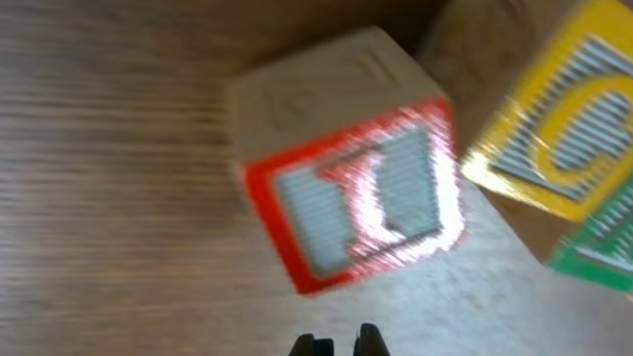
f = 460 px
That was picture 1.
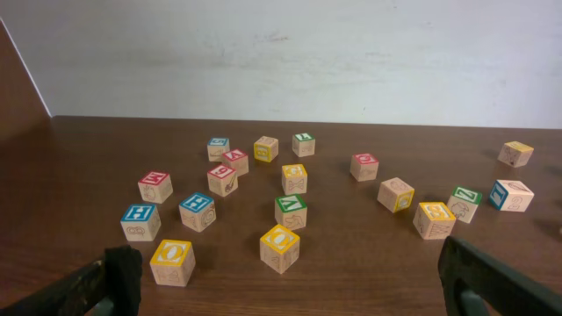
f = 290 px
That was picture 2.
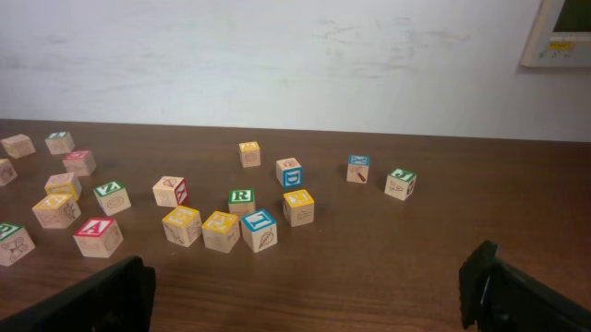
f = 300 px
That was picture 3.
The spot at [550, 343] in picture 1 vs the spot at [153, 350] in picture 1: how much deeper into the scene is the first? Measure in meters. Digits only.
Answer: 0.03
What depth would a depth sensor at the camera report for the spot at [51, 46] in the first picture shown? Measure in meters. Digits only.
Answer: 0.08
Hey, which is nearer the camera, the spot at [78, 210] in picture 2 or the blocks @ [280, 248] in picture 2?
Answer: blocks @ [280, 248] in picture 2
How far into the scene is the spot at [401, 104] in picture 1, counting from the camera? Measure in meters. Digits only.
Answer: 0.06
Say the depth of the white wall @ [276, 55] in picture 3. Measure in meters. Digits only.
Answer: 0.58
